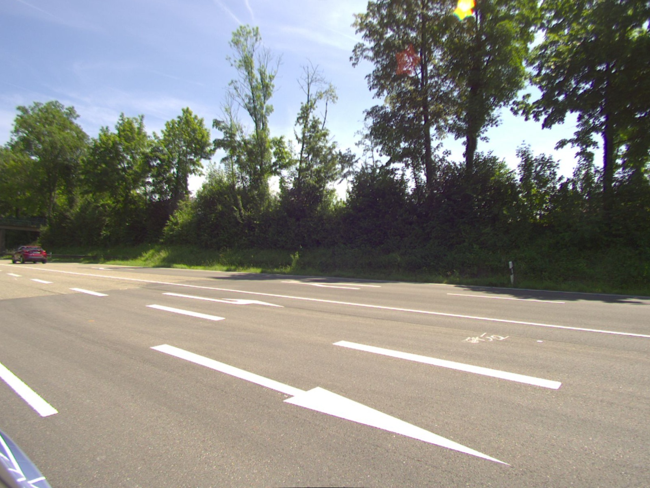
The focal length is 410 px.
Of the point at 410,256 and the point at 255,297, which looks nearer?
the point at 255,297

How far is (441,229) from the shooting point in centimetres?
2087

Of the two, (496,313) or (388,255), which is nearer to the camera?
(496,313)

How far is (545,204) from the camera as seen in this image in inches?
747

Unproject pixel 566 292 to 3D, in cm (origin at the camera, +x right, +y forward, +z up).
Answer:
(765, 1281, -150)

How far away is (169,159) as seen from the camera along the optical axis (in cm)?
4012

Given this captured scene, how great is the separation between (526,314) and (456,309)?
1439 mm

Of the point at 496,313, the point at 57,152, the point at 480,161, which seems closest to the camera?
the point at 496,313

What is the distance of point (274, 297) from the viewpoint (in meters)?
11.4

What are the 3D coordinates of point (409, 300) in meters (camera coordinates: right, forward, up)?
(2.18, 10.41, -1.41)

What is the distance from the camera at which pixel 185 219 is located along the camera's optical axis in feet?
123

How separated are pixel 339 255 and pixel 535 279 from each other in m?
10.7

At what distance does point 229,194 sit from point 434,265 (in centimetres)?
2185

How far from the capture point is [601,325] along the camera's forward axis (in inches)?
279

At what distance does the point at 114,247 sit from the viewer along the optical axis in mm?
45447

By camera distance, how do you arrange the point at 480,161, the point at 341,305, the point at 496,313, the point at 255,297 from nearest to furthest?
1. the point at 496,313
2. the point at 341,305
3. the point at 255,297
4. the point at 480,161

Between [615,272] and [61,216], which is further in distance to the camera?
[61,216]

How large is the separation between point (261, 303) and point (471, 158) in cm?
1558

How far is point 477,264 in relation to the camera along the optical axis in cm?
1868

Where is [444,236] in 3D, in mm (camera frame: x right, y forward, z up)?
(6126, 20814, 405)

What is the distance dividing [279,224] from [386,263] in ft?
32.6

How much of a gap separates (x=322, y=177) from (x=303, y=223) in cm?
336

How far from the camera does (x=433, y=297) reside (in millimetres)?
11012
